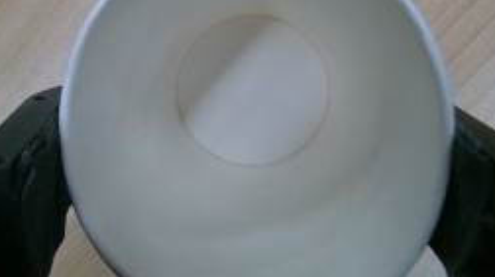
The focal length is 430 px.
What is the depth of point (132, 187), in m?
0.10
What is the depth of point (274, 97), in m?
0.15
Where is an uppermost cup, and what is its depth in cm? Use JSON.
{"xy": [258, 107], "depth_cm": 15.3}
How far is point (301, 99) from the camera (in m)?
0.15
